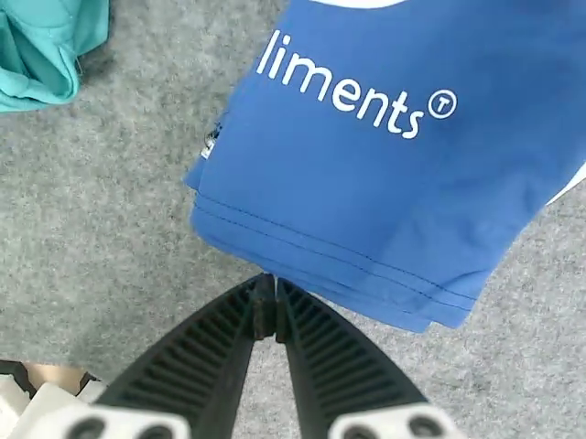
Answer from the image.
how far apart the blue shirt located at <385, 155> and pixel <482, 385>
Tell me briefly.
Just about 198 mm.
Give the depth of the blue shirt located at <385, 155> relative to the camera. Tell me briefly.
Depth: 188 mm.
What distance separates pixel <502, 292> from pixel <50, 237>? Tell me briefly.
Just about 271 mm.
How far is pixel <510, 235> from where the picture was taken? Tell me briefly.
Approximately 188 mm.
